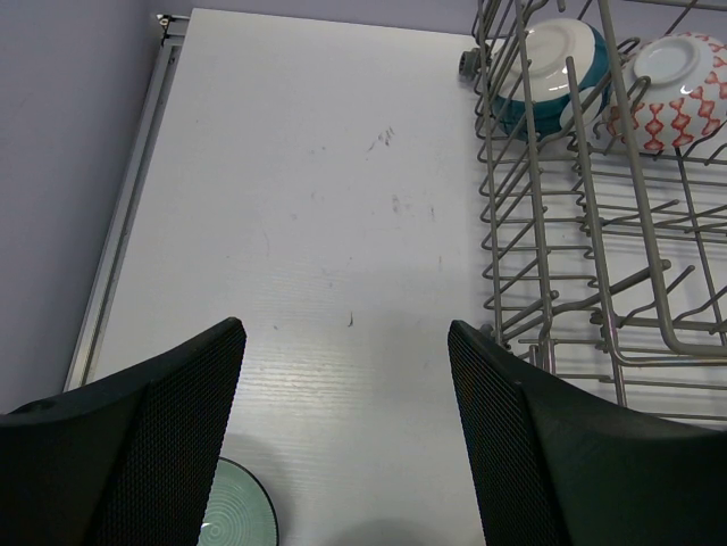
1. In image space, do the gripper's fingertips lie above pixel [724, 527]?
Yes
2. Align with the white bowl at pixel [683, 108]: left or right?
Right
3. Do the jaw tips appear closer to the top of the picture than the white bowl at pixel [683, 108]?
No
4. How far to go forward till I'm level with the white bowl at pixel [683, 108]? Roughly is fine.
29 centimetres
